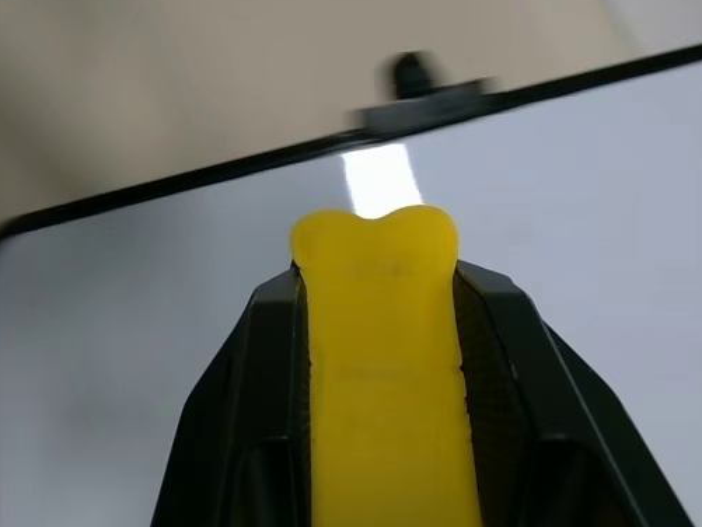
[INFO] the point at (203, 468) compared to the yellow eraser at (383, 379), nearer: The point at (203, 468).
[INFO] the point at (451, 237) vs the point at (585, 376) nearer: The point at (585, 376).
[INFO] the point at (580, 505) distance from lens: 6.4 centimetres.
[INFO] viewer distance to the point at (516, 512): 6.7 centimetres.
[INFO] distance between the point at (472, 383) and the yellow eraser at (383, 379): 1.3 centimetres.
